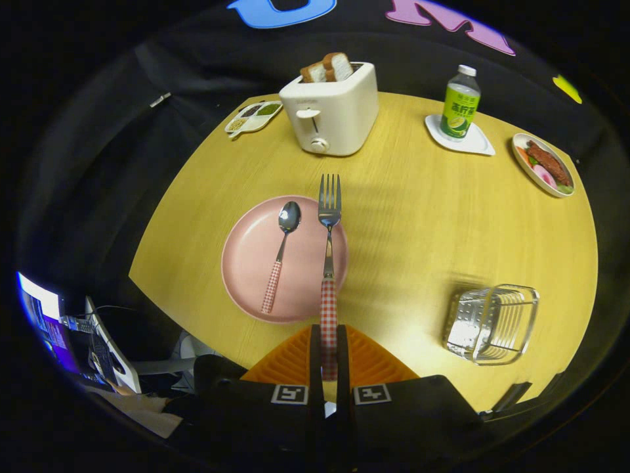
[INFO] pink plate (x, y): (x=247, y=263)
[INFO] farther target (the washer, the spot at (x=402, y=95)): not in view
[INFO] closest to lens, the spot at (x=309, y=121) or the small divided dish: spot at (x=309, y=121)
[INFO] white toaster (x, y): (x=331, y=108)
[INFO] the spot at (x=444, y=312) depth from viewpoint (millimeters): 240
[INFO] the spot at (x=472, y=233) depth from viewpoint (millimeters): 269
